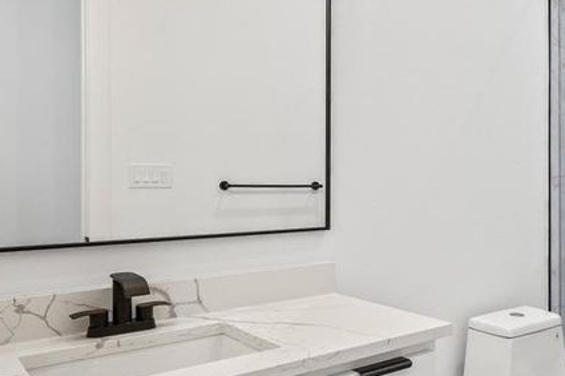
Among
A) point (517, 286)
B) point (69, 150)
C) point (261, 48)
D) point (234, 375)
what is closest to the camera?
point (234, 375)

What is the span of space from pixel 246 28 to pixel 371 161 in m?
0.57

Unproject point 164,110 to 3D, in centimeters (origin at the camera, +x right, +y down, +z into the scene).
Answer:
(-27, -19, 151)

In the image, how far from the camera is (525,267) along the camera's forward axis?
7.78ft

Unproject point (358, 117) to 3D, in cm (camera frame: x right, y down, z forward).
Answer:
(24, -22, 186)

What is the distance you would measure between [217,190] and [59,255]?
15.4 inches

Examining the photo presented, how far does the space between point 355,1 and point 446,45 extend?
435 millimetres

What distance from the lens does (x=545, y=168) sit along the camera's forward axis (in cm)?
245

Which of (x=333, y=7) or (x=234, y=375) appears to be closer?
(x=234, y=375)

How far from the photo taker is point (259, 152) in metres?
1.65

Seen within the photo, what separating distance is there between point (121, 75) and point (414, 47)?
3.27ft

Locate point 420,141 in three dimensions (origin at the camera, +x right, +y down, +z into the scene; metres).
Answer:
(0.48, -0.16, 2.01)

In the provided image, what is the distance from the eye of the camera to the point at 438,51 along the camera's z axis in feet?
6.77

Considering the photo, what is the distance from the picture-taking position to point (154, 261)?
59.2 inches

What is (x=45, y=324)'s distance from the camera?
4.46 feet

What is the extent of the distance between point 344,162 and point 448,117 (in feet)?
1.69

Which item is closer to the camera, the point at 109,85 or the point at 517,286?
the point at 109,85

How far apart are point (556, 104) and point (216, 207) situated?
66.2 inches

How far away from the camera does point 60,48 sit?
139cm

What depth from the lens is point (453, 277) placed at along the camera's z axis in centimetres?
211

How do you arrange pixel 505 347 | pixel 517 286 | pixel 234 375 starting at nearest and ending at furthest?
pixel 234 375 < pixel 505 347 < pixel 517 286

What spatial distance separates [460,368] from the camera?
2.17 metres

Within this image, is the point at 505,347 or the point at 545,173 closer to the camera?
the point at 505,347
